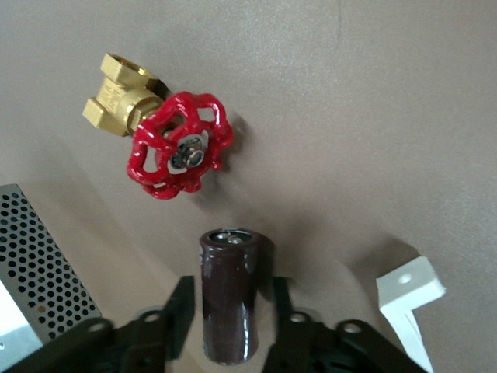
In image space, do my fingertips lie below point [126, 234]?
Yes
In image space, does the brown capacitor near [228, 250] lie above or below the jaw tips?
Above
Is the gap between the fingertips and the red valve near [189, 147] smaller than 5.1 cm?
No
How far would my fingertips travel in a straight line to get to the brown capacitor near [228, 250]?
Approximately 4.5 cm
